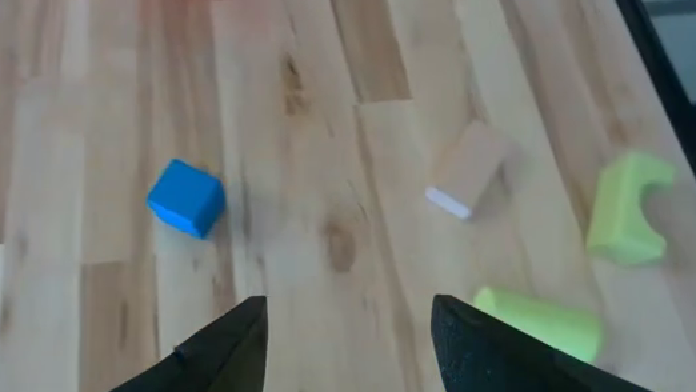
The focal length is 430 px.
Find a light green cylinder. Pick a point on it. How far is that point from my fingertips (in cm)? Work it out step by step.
Where the fingertips would meet: at (356, 318), depth ≈ 11.0 cm
Light green cylinder: at (567, 327), depth ≈ 23.4 cm
Ahead = object depth − fingertip depth = 23.4 − 11.0 = 12.4 cm
Right of the fingertips ≈ 12.7 cm
Down from the fingertips ≈ 2.7 cm
Straight-line distance = √(ahead² + right² + down²) = √(12.4² + 12.7² + 2.7²) = 18.0 cm
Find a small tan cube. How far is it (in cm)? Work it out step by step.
Location: (471, 160)
Edge pixels: (445, 152), (489, 184)
Size in the image = √((489 − 445)² + (184 − 152)²) = 54 px
True size ≈ 3.4 cm
Distance = focal length × true size ÷ size in the image = 430 × 3.4 ÷ 54 = 27.1 cm
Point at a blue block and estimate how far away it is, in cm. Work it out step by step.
Location: (187, 194)
Edge pixels: (159, 178), (217, 218)
Size in the image = √((217 − 159)² + (218 − 178)²) = 70 px
True size ≈ 3.9 cm
Distance = focal length × true size ÷ size in the image = 430 × 3.9 ÷ 70 = 24.0 cm
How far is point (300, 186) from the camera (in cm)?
27.5
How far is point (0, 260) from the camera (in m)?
0.249
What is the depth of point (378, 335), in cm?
24.8
